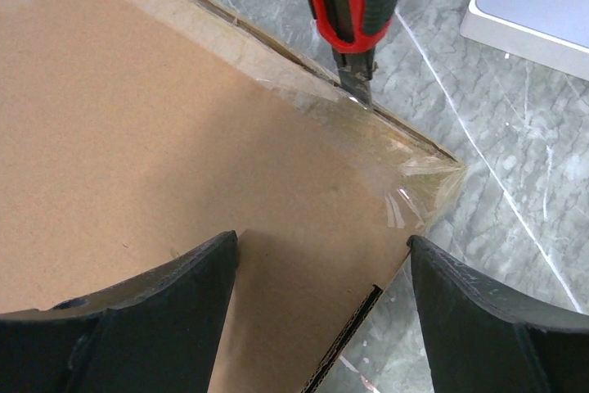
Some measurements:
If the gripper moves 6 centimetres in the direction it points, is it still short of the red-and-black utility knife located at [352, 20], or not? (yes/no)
no

